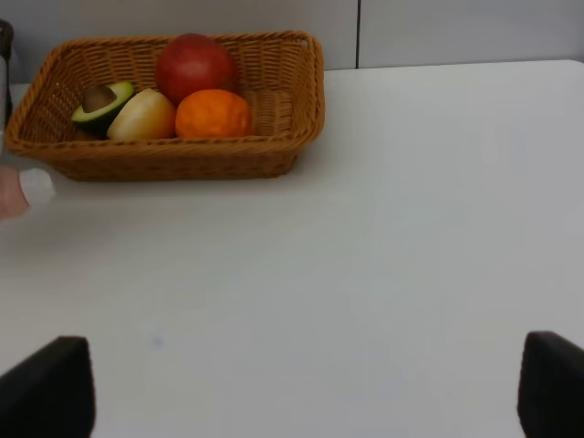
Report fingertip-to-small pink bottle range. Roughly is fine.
About 32 cm

